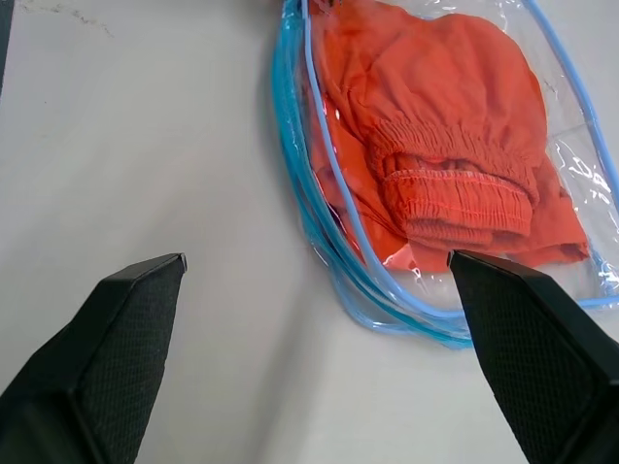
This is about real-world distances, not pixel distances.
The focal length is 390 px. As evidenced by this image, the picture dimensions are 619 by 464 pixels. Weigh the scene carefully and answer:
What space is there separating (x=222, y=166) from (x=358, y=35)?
0.364 ft

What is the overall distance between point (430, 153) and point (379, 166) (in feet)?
0.089

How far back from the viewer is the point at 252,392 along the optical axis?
0.161 m

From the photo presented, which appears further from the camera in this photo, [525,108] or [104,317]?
[525,108]

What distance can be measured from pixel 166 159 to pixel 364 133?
0.325 ft

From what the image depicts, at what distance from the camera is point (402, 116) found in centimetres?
19.6

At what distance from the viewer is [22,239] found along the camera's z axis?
15.4 cm

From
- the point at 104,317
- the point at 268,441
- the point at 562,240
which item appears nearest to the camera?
the point at 104,317

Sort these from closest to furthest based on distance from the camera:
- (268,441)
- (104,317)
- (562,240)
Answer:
(104,317)
(268,441)
(562,240)

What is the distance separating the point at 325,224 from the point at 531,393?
117 mm

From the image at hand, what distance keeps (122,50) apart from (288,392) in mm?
199

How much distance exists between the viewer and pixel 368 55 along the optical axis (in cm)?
21.4

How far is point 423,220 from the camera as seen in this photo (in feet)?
0.583

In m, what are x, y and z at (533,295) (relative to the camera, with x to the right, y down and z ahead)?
(0.039, 0.011, 0.068)

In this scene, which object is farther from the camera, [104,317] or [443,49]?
[443,49]

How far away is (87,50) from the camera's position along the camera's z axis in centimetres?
20.2

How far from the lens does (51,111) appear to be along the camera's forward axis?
183 mm

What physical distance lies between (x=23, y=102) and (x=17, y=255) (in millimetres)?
80

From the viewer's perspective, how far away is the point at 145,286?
7.5 centimetres

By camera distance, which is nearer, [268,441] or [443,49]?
[268,441]

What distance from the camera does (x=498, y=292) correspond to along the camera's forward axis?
78 mm

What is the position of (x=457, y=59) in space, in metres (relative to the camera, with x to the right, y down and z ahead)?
(0.087, -0.102, 0.226)

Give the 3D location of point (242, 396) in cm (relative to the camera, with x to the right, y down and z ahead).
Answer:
(-2.8, 6.9, 15.9)
